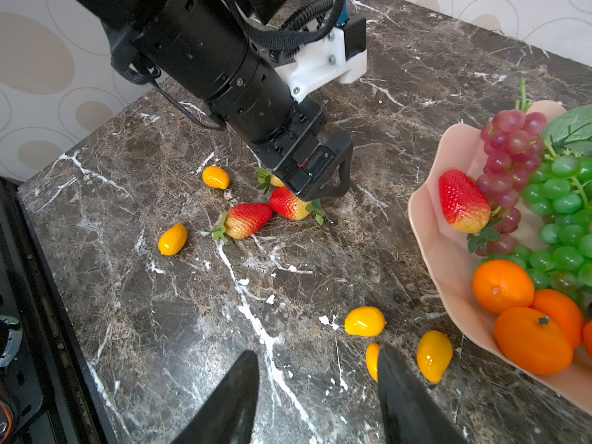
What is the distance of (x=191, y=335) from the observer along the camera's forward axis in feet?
0.94

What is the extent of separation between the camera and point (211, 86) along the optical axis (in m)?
0.17

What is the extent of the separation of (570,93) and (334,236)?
0.37 meters

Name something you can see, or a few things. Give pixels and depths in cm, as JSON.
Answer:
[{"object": "tangerines", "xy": [504, 286], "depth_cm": 18.8}, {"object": "fruit bowl", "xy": [430, 238], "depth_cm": 22.4}]

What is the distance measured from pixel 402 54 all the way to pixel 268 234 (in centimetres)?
35.3

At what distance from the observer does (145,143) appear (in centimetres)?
43.1

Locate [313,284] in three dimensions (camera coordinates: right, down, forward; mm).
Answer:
(21, 65, 278)

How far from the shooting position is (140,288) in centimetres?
32.6

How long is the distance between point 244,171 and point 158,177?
136 millimetres

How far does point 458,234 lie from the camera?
0.805 feet

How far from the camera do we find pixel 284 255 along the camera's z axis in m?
0.30

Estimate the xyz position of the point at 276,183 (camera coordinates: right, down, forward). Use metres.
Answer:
(-0.024, -0.047, 0.331)

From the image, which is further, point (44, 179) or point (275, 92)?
point (44, 179)

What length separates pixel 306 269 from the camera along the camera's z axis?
0.29 m

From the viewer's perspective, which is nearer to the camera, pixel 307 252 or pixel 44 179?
pixel 307 252

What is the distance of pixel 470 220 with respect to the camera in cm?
21.6

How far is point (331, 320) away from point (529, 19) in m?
0.51

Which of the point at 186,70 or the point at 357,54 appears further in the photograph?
the point at 357,54
